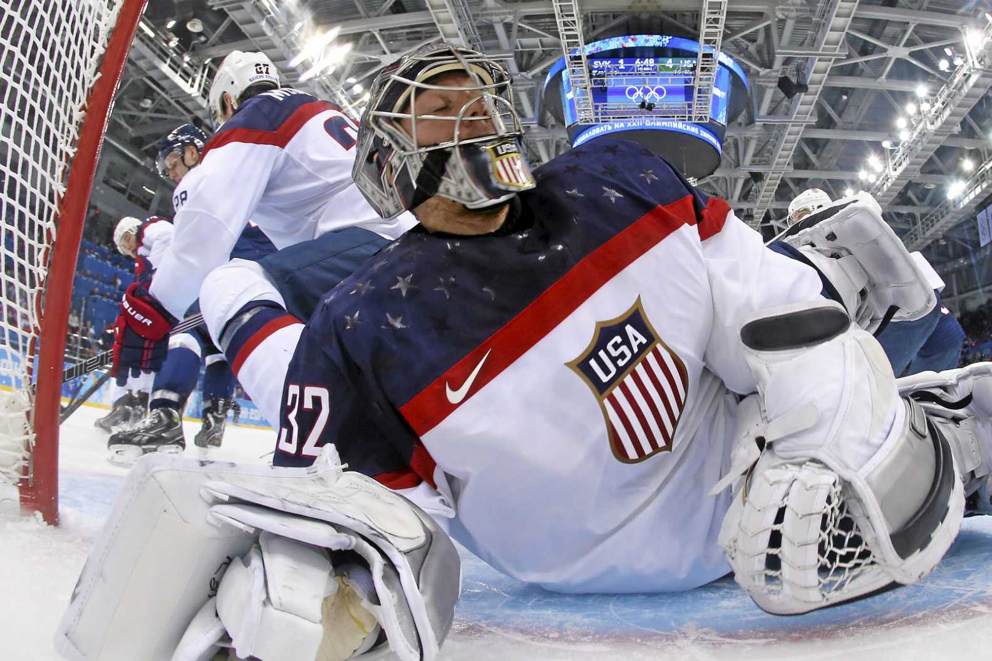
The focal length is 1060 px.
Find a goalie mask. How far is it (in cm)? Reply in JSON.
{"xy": [440, 134], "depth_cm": 168.7}
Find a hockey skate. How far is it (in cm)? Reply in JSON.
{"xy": [148, 437], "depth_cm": 364.1}
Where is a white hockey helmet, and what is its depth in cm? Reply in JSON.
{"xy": [238, 80], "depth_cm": 305.9}
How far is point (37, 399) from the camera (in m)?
2.23
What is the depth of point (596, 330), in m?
1.65
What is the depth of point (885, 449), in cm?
153.8
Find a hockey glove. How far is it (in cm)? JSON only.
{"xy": [140, 332], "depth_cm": 409.1}
